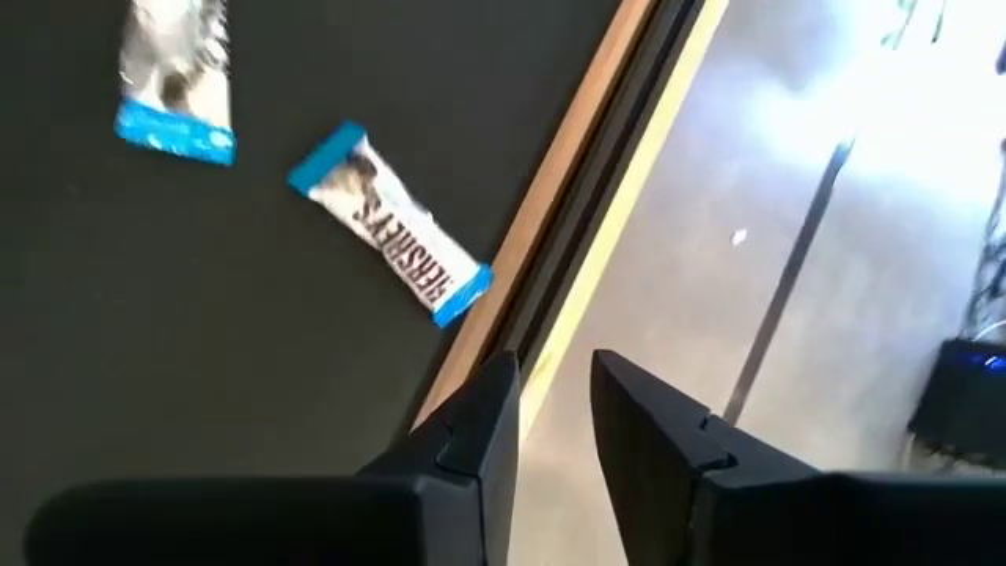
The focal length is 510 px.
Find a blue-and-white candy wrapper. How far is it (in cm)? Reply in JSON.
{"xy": [343, 178], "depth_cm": 19.4}
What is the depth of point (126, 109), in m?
0.161
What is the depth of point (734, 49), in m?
1.465
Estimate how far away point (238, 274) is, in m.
0.193
